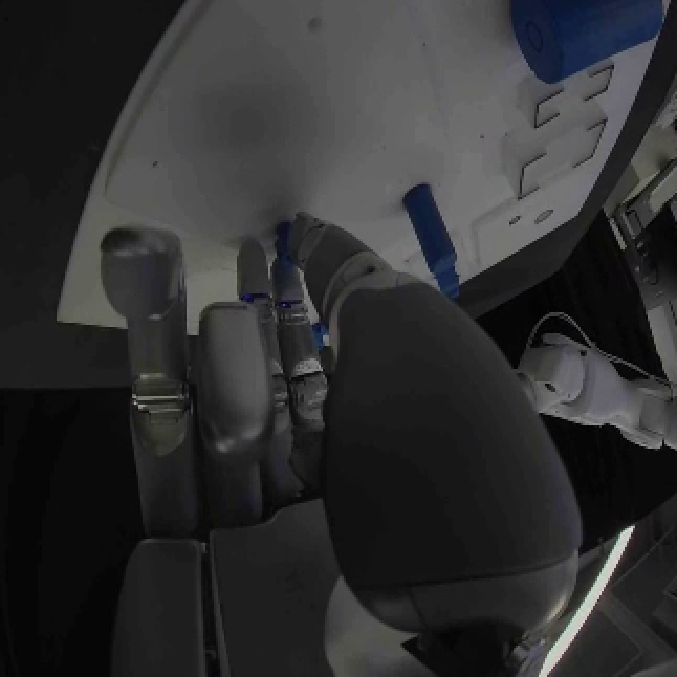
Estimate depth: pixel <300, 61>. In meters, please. Around 0.07 m
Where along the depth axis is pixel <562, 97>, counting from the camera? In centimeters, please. Around 10 cm
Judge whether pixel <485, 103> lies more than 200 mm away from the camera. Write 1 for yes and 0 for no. 0
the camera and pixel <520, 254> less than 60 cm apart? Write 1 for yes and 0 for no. 1
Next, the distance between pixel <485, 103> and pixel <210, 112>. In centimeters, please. Around 13 cm
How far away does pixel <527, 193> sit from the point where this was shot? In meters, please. Around 0.16 m
